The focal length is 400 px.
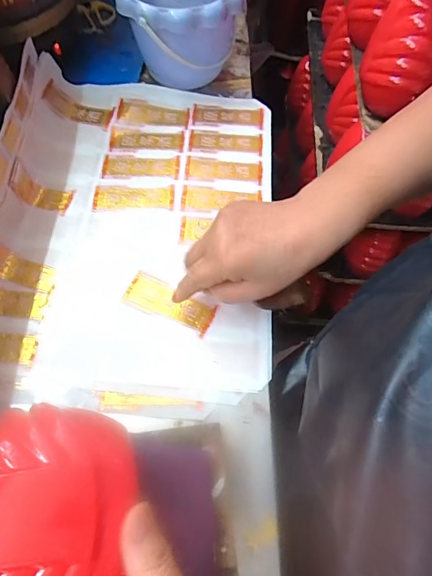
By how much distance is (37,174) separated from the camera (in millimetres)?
473

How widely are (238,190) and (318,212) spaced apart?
17.2 centimetres

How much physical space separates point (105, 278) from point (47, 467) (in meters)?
0.237

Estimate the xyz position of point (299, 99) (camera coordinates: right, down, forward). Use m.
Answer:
(0.224, -0.492, 1.092)

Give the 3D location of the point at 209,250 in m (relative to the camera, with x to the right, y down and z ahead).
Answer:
(-0.005, -0.029, 0.336)

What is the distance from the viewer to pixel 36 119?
49.9 cm

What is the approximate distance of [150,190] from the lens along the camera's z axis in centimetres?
48.3

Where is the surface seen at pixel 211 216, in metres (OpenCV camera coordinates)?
(-0.004, -0.079, 0.466)

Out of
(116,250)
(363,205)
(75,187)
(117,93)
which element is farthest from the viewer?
(117,93)

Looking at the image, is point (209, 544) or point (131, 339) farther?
point (131, 339)

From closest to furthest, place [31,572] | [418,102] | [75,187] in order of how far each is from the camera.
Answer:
[31,572]
[418,102]
[75,187]

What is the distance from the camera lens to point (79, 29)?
0.622 metres

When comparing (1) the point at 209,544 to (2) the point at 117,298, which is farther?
(2) the point at 117,298

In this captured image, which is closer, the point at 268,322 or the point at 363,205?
the point at 363,205

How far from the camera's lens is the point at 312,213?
33.3 centimetres

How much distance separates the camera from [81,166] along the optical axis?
50.4 centimetres

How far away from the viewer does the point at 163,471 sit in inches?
11.36

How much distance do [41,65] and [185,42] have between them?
180 mm

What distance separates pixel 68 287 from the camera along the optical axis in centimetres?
41.9

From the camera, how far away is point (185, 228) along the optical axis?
45.6 centimetres

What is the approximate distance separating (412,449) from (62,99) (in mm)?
557

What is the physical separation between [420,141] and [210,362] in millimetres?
261

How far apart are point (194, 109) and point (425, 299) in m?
0.445
